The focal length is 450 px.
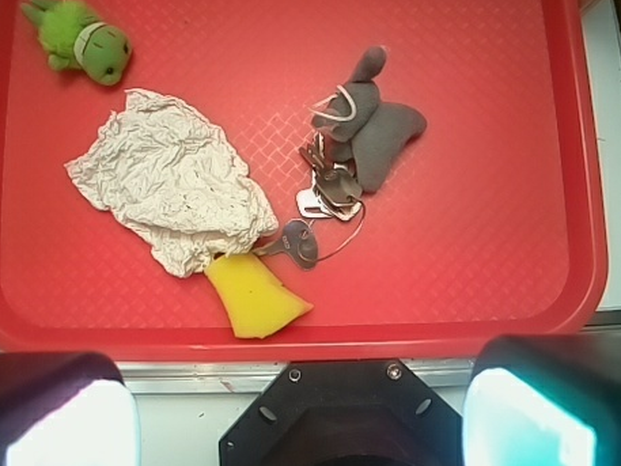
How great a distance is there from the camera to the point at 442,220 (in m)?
0.31

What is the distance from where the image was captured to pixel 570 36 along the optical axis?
0.31 metres

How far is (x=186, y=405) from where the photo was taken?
30.9 cm

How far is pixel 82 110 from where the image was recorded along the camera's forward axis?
30.9 centimetres

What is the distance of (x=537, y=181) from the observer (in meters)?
0.32

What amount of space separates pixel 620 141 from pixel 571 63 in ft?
0.24

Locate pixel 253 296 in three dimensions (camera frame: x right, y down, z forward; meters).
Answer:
(-0.036, 0.041, 0.288)

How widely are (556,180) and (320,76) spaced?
0.18 metres

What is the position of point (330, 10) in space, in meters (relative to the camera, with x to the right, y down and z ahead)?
(0.015, -0.161, 0.318)

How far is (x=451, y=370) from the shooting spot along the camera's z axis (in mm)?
310

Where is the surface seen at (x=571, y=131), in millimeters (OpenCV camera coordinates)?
(183, -71, 313)

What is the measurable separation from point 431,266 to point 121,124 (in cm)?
23.6

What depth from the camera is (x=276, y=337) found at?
294 millimetres

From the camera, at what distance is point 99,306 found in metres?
0.30

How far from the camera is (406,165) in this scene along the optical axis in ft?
1.03

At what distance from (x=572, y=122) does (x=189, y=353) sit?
0.30 m

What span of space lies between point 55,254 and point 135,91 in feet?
0.42

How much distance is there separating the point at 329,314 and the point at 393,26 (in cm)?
20.9
